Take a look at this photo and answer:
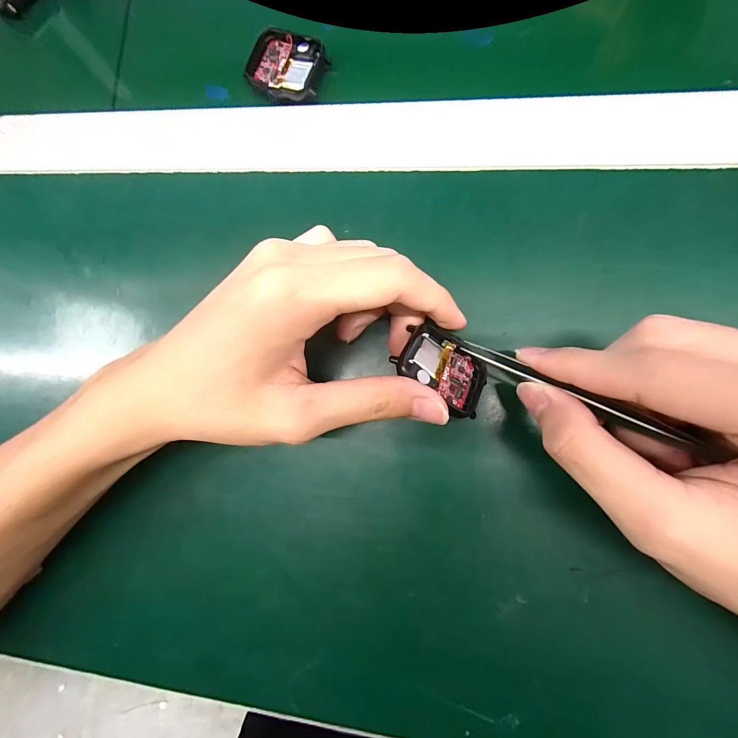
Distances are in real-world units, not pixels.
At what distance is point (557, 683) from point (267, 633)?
147mm

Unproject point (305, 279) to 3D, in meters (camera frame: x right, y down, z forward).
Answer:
(-0.023, -0.033, 0.125)

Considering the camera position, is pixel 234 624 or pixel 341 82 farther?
pixel 341 82

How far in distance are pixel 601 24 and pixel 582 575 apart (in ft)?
3.572

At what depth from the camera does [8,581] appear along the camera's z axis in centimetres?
17.5

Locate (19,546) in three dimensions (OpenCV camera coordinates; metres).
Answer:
(-0.169, 0.085, 0.165)

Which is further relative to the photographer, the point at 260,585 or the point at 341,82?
the point at 341,82

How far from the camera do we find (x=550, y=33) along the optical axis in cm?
77.8

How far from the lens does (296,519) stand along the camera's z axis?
18.7cm

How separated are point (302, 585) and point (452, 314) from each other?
0.161 metres

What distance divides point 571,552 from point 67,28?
103.7cm

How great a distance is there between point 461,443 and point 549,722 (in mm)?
136

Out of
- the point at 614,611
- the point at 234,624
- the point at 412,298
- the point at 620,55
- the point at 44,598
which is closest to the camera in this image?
the point at 412,298

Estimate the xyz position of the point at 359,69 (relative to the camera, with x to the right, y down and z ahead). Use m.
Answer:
(-0.022, -0.674, 0.770)

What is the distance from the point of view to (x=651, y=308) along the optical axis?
6.83 inches

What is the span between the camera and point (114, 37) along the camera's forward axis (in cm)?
90.2

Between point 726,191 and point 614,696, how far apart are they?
10.03 inches

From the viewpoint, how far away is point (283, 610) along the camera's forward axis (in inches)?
7.22

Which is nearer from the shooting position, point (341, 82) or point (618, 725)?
point (618, 725)

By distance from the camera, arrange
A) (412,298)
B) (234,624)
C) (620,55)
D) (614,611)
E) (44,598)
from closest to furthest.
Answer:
(412,298) → (614,611) → (234,624) → (44,598) → (620,55)

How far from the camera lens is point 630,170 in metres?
0.179

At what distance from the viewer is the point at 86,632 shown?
205 mm

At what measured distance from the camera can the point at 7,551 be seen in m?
0.162
